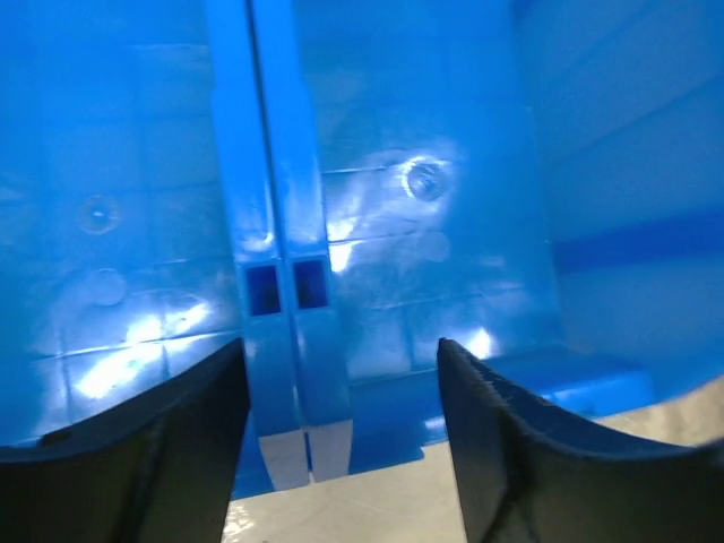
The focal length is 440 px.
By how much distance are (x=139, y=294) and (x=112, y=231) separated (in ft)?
0.10

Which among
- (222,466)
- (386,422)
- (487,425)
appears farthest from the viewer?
(386,422)

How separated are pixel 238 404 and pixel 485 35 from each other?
0.22 m

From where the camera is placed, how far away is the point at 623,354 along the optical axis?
7.22 inches

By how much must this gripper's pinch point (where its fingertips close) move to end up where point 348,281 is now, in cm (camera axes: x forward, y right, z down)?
(5.8, -0.1, -2.2)

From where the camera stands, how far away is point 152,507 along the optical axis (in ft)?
0.25

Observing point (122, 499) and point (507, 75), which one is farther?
point (507, 75)

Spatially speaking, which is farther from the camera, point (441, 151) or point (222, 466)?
point (441, 151)

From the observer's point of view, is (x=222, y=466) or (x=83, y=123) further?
(x=83, y=123)

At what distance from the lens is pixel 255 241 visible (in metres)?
0.10

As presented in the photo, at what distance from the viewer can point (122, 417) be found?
8.2 cm

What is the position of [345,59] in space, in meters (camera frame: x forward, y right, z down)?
(0.215, -0.012, -0.106)

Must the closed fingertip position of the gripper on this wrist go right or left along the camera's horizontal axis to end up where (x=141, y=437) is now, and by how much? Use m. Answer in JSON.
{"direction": "left", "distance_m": 0.030}

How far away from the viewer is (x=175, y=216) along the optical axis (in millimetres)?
196

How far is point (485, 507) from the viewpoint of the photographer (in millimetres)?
92

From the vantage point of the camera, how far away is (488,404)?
91mm

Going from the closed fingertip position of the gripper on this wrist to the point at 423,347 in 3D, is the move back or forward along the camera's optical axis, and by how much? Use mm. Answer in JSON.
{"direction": "forward", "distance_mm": 62}

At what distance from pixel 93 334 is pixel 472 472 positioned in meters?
0.17

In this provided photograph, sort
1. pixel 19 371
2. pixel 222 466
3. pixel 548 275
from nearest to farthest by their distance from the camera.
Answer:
pixel 222 466 < pixel 19 371 < pixel 548 275

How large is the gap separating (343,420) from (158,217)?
5.44 inches

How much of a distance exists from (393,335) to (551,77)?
14.8 cm

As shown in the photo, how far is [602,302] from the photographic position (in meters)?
0.20

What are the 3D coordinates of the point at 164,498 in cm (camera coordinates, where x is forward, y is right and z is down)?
(8.1, -3.8, 4.1)

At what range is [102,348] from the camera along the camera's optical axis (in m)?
0.19

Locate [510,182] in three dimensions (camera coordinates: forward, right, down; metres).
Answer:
(0.225, 0.072, -0.047)

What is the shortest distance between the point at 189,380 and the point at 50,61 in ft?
0.58

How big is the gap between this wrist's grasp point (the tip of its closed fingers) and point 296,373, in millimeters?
44
